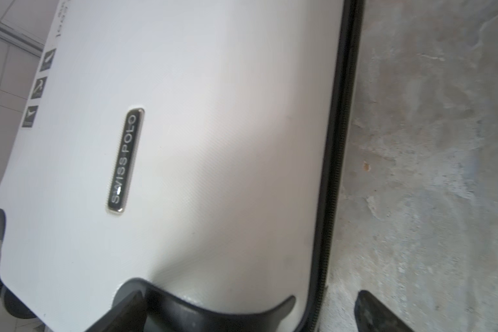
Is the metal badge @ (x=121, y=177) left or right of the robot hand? Left.
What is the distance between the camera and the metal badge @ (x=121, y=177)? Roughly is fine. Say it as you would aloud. Five inches.
